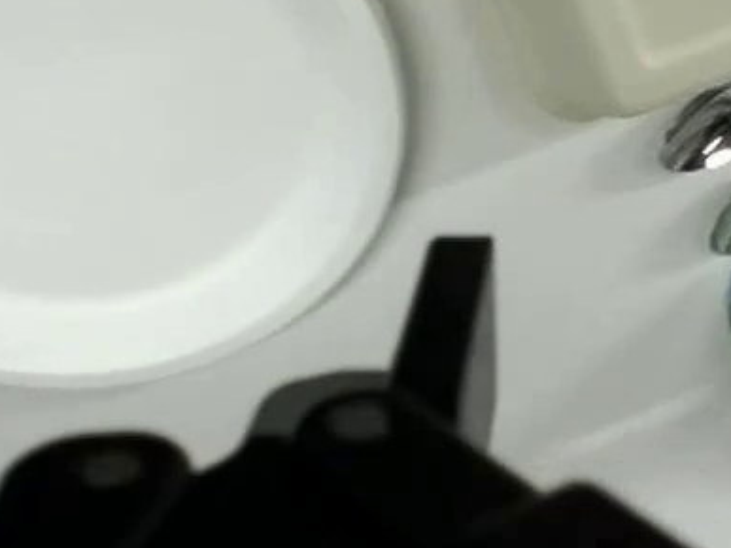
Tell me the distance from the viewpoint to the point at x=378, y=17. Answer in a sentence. The distance between the lens and the point at x=378, y=17 is 0.455 metres.
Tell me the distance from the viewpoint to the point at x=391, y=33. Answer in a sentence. The distance between the lens and the point at x=391, y=33 is 0.482 metres.
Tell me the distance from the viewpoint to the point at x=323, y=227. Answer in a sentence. The distance between the lens and the point at x=323, y=227 is 0.510 metres.
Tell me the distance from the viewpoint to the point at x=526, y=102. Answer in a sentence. The distance between the lens and the point at x=526, y=102 is 0.503 metres.
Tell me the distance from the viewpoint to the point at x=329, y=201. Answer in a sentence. The distance between the lens and the point at x=329, y=201 is 0.505 metres.
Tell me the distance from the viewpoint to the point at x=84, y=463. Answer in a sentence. The distance between the lens and the point at x=84, y=463 is 0.113 metres.
